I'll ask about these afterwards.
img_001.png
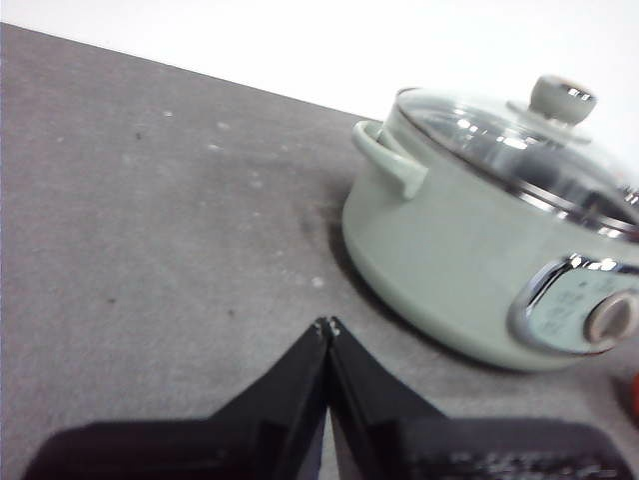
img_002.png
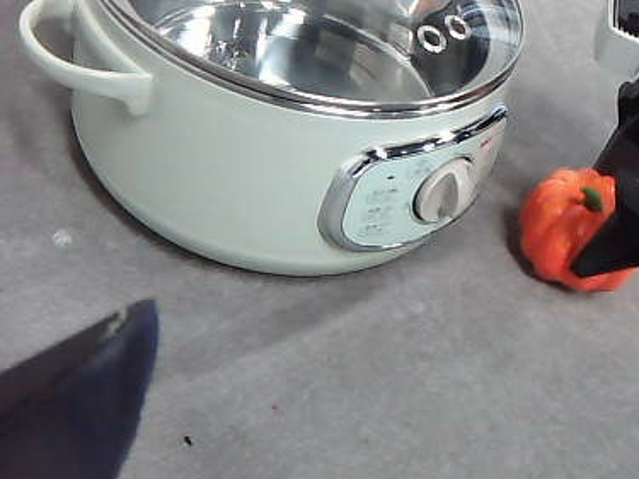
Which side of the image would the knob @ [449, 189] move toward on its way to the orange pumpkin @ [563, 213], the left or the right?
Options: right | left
right
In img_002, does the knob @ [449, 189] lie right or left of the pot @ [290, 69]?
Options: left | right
right
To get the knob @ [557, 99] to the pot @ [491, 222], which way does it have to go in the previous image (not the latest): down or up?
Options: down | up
down
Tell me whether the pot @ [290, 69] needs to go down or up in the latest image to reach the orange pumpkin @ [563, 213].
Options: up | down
down
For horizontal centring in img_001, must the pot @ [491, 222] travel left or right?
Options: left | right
left
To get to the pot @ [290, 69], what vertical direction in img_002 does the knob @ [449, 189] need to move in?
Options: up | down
up
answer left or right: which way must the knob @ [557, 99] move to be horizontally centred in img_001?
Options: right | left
left
